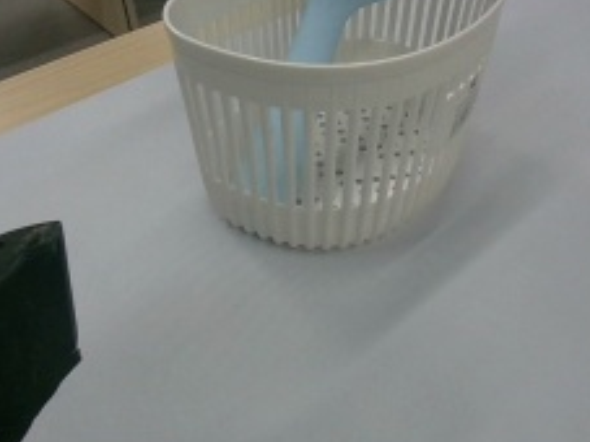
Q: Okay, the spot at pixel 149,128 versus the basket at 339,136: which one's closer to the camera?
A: basket at 339,136
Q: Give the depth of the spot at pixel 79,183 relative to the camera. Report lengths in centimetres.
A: 30.1
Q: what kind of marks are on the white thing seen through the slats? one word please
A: spots
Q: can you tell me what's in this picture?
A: a slatted plastic basket with a light blue object and something speckled inside sits on a pale grey surface, with a dark piece poking in at the left edge.
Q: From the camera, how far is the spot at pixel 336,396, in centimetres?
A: 21.5
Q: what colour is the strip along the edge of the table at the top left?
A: light wood brown
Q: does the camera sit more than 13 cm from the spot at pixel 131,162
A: Yes.
